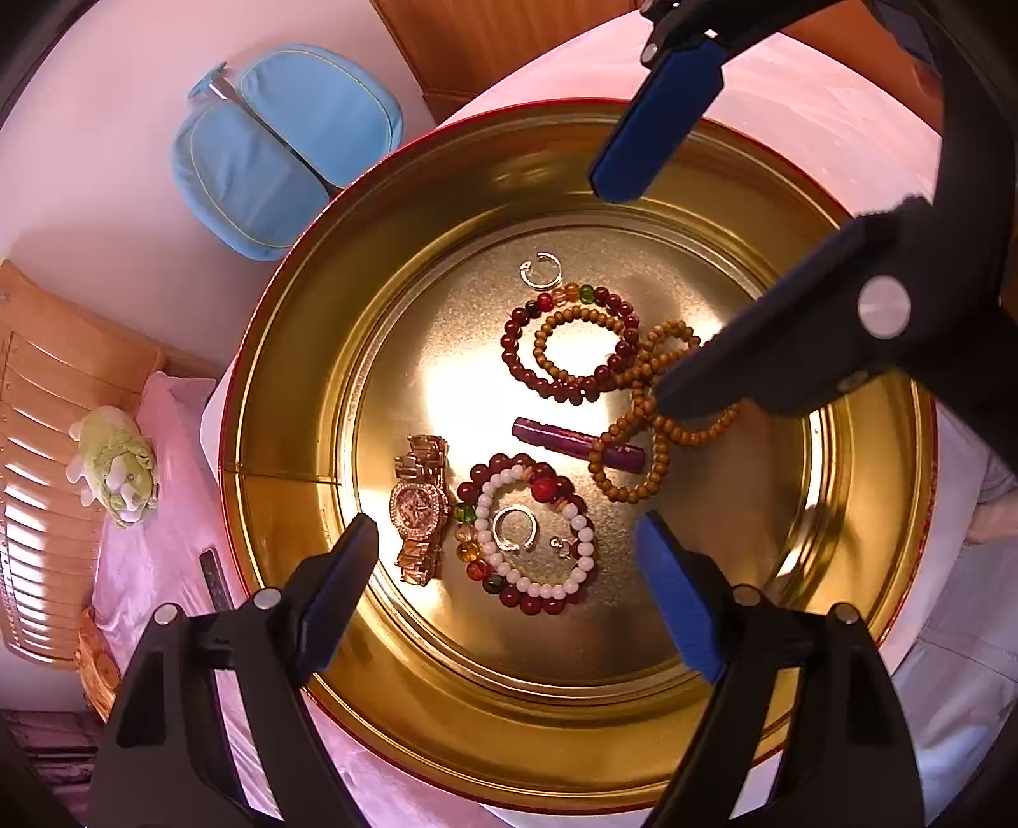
If you stood behind the lens, would the gold watch be on your right compared to the purple tube?

No.

If x increases rightward in the image, is the image x of the purple tube minus the image x of the gold watch positive or negative?

Positive.

